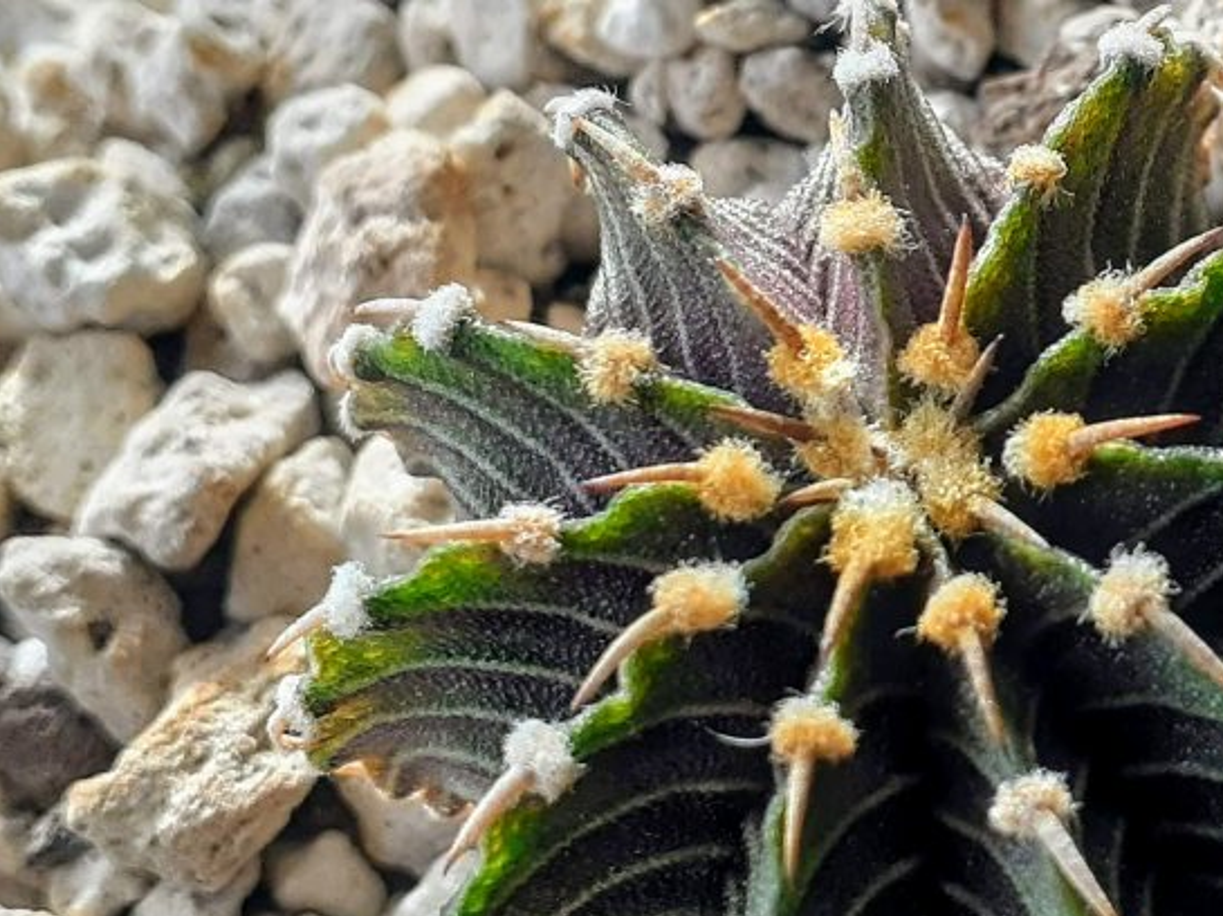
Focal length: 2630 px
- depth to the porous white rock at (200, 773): 10 cm.
